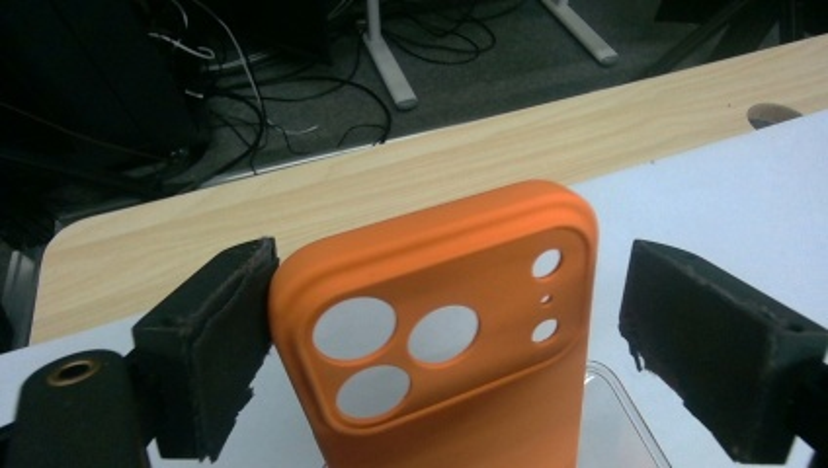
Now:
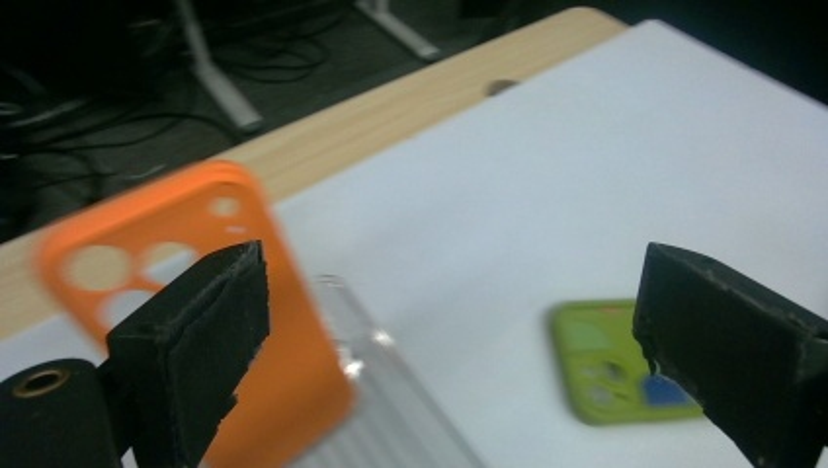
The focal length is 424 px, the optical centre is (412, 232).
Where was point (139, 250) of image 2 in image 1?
[417, 311]
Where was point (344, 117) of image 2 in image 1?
[558, 120]
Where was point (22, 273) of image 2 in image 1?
[206, 226]
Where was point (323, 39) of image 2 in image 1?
[494, 26]
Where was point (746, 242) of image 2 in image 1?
out of view
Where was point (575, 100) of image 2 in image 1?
out of view
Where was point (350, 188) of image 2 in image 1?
hidden
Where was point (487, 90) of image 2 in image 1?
[749, 116]
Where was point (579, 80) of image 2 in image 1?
out of view
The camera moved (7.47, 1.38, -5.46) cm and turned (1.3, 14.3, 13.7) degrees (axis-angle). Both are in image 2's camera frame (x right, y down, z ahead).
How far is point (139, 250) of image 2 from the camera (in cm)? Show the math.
Match in image 1: (417, 311)
Lens distortion: small
Corrected for the turn = (417, 311) rotated by (-1.3, -14.3, -13.7) degrees = (331, 332)
Parallax in x = 331 - 139 = 192 px
Pixels from centre = 331 - 412 = -81 px
Depth = (focal length * move right - pixels from centre * move ahead) / parallax = (424 * 7.47 - (-81) * (-5.46)) / 192 = (3167.28 - 442.26) / 192 = 2725.02 / 192 = 14.2 cm
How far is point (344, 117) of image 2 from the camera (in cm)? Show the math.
Match in image 1: (558, 120)
Lens distortion: small
Corrected for the turn = (558, 120) rotated by (-1.3, -14.3, -13.7) degrees = (420, 117)
Parallax in x = 420 - 344 = 76 px
Pixels from centre = 420 - 412 = 8 px
Depth = (focal length * move right - pixels from centre * move ahead) / parallax = (424 * 7.47 - 8 * (-5.46)) / 76 = (3167.28 - (-43.68)) / 76 = 3210.96 / 76 = 42.2 cm
